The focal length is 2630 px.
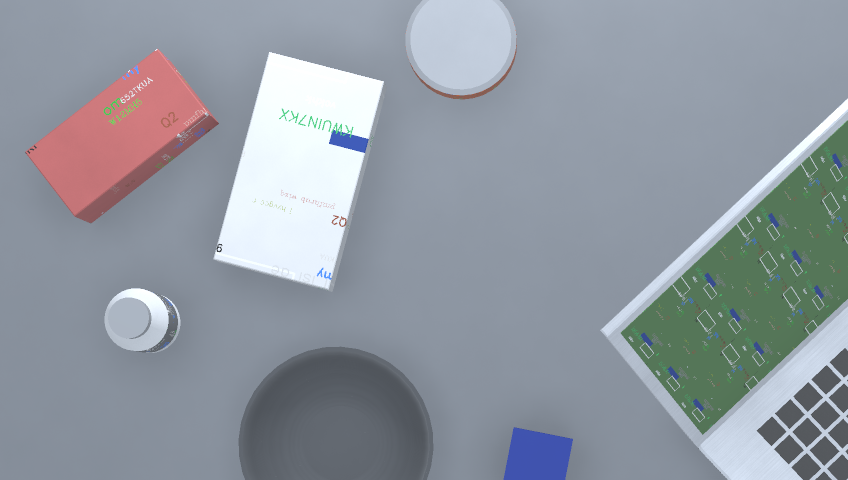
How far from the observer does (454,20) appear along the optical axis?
200.6cm

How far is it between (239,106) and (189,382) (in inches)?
8.55

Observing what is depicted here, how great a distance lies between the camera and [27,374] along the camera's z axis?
2.04m

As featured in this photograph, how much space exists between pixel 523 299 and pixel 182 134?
11.44 inches

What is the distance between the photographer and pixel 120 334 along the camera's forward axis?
1.92m

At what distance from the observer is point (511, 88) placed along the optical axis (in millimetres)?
2036

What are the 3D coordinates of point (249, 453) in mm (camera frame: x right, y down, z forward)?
(-132, 161, 1986)

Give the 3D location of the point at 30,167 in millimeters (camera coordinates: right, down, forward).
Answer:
(-306, -56, 2047)

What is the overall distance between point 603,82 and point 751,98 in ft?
0.38

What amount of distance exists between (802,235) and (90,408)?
0.56 m

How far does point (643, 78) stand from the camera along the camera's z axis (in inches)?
80.01

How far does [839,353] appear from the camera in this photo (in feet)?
6.56

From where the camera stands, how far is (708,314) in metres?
1.89

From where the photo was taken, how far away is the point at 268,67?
6.576 ft
